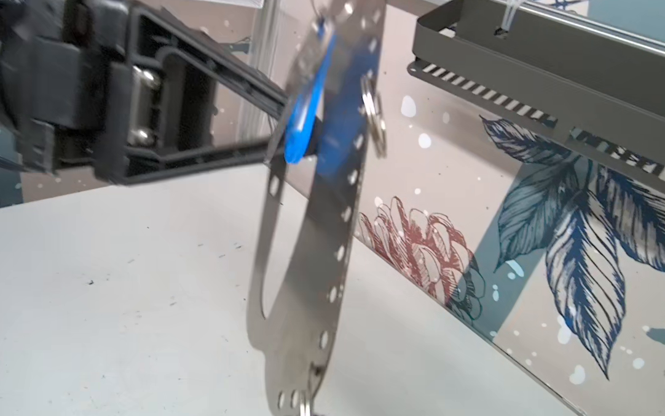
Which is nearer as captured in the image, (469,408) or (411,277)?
(469,408)

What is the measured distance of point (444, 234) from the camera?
71.7cm

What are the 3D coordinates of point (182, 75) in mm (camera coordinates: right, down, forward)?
(-62, -51, 167)

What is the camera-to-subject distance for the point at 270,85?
0.543 ft

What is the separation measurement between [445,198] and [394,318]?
0.206 m

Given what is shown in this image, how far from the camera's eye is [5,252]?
0.525 metres

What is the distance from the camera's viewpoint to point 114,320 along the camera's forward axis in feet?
1.621

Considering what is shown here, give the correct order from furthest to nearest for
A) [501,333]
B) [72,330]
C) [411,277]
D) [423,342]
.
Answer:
1. [411,277]
2. [501,333]
3. [423,342]
4. [72,330]

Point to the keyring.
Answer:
[374,117]

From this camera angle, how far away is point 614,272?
574 mm

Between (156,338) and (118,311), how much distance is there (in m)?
0.062

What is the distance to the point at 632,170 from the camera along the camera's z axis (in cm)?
41.0

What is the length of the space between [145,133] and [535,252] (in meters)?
0.607

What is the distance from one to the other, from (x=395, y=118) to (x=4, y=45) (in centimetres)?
62.5

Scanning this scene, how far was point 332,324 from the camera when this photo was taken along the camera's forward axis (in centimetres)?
10.4

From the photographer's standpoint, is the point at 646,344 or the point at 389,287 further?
the point at 389,287

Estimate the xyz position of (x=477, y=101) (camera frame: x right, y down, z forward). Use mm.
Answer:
(166, -115, 492)

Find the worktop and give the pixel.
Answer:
[5,349]

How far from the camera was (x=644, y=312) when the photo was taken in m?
0.563
